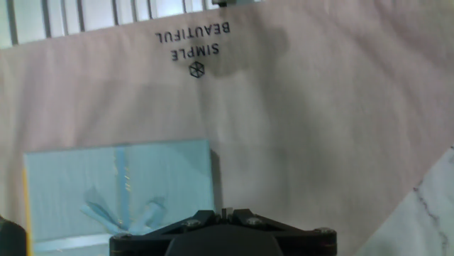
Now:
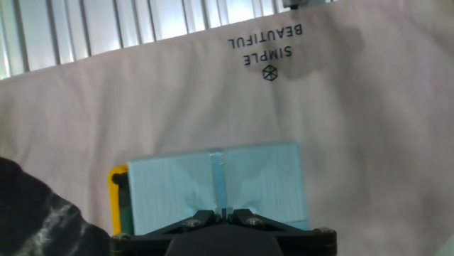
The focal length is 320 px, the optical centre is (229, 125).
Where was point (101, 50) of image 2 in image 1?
[25, 40]
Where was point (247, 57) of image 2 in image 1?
[175, 52]
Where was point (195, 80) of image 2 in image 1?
[120, 73]
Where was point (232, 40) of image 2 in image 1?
[160, 35]
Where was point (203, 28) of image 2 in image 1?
[131, 21]
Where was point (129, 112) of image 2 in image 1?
[50, 103]
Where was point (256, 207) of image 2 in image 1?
[160, 203]
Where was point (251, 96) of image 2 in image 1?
[177, 92]
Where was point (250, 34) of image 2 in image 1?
[177, 29]
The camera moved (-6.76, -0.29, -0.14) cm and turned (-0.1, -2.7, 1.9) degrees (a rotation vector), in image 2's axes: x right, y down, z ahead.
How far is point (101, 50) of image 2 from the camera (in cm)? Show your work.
Same point in image 1: (25, 40)
Lens distortion: small
Without the rotation = (25, 40) rotated by (0.1, 2.7, -1.9) degrees = (43, 48)
Parallax in x = 43 - 101 = -58 px
Pixels from centre = 43 - 229 = -186 px
Depth = (focal length × move right - pixels from centre × move ahead) / parallax = (320 × (-6.76) - (-186) × (-0.14)) / (-58) = (-2163.2 - 26.04) / (-58) = -2189.24 / (-58) = 37.7 cm
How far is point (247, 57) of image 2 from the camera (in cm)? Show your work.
Same point in image 1: (175, 52)
Lens distortion: small
Without the rotation = (175, 52) rotated by (0.1, 2.7, -1.9) degrees = (188, 53)
Parallax in x = 188 - 247 = -59 px
Pixels from centre = 188 - 229 = -41 px
Depth = (focal length × move right - pixels from centre × move ahead) / parallax = (320 × (-6.76) - (-41) × (-0.14)) / (-59) = (-2163.2 - 5.74) / (-59) = -2168.94 / (-59) = 36.8 cm
